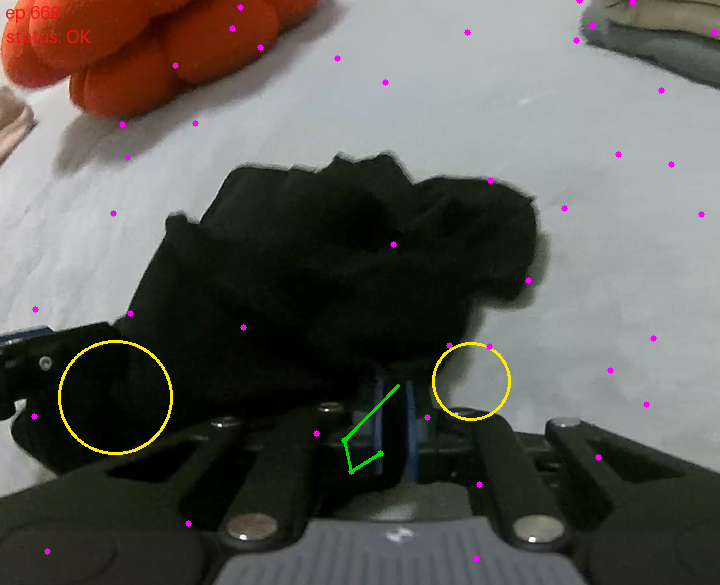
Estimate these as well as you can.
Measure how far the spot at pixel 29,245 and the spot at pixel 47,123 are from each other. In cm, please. 42.0 centimetres
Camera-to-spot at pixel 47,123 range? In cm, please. 66.8 centimetres
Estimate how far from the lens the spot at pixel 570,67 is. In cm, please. 29.5 centimetres
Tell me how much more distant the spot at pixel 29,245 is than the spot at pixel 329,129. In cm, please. 6.2 centimetres
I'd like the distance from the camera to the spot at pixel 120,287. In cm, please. 29.7 centimetres
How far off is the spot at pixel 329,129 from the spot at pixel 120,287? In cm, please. 18.1 centimetres
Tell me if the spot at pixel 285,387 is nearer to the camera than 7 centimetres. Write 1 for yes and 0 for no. 0
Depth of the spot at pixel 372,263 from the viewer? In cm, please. 16.4 centimetres
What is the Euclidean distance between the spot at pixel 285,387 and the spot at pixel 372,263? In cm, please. 5.0 centimetres
